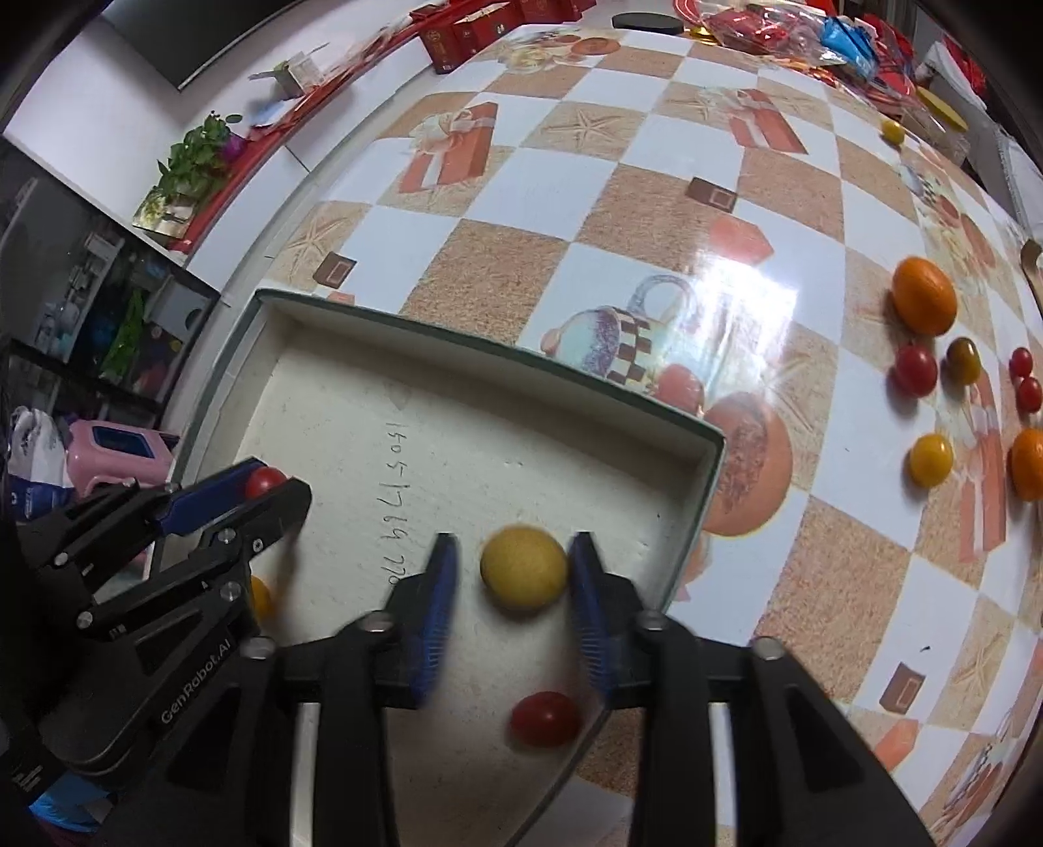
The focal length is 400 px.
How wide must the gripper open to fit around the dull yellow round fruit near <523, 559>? 23 millimeters
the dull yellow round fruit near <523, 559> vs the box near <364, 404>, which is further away The box
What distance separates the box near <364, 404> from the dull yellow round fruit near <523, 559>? 100 millimeters
